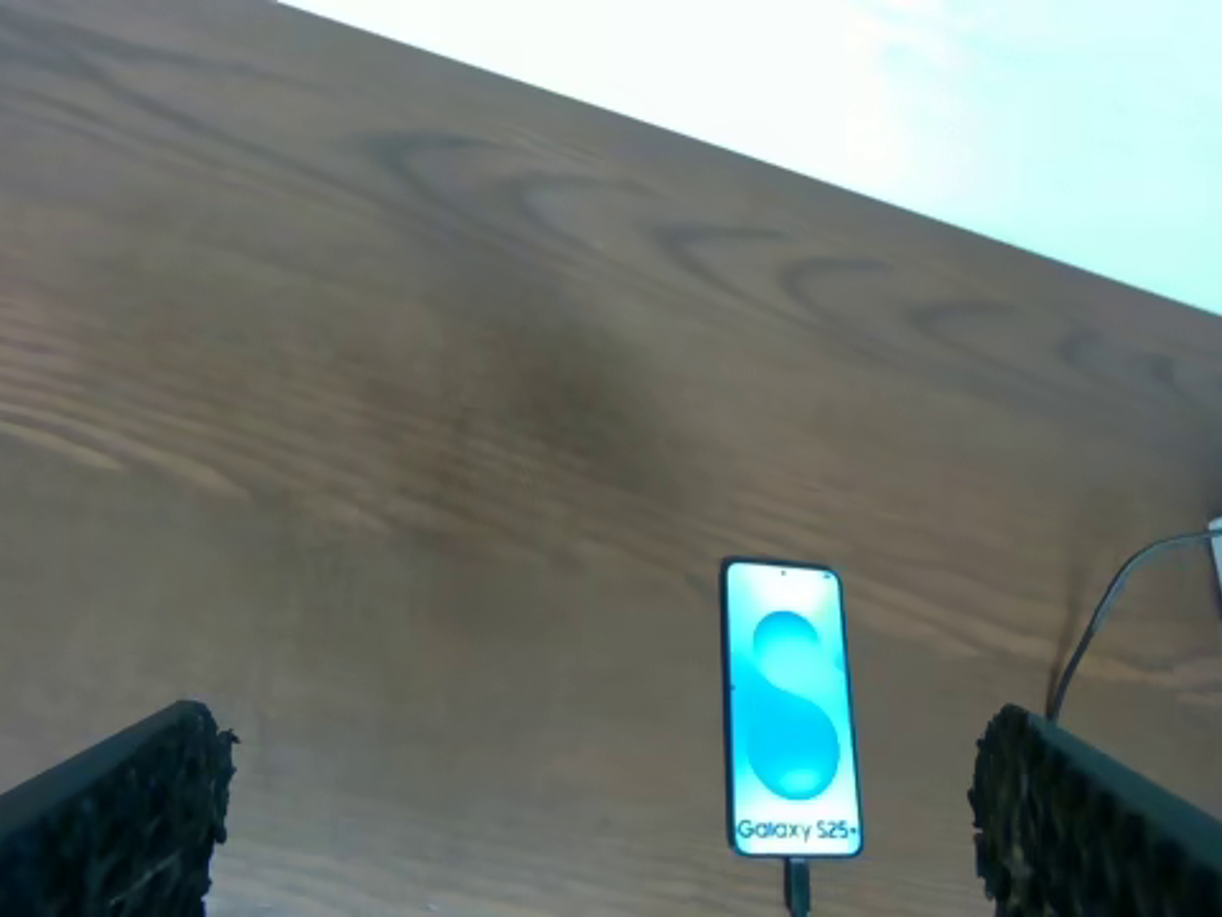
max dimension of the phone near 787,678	16cm
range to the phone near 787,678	47cm
